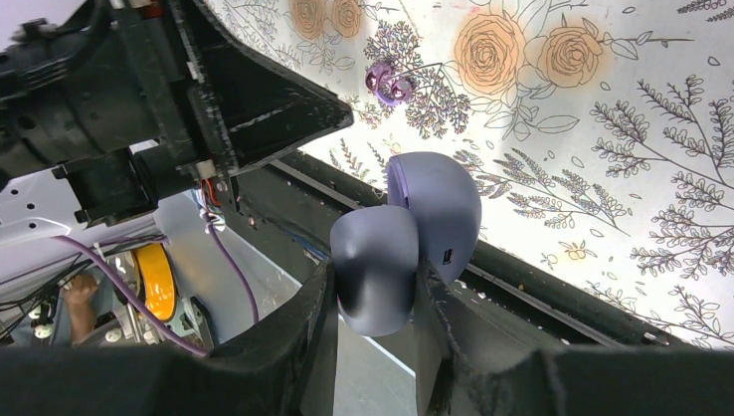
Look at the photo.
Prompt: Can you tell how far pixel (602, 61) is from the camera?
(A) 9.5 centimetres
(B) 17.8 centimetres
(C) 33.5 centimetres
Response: (B)

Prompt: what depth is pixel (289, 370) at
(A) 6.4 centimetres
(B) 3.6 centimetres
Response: (A)

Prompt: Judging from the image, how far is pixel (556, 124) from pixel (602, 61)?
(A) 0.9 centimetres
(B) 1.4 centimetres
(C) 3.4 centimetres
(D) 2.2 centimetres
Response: (C)

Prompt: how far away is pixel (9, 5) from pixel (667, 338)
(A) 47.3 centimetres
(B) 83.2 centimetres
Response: (B)

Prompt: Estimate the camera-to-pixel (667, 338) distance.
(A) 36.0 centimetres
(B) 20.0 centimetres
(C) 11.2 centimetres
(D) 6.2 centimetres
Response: (B)

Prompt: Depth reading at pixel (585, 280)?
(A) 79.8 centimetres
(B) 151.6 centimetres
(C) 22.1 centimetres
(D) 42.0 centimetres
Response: (C)

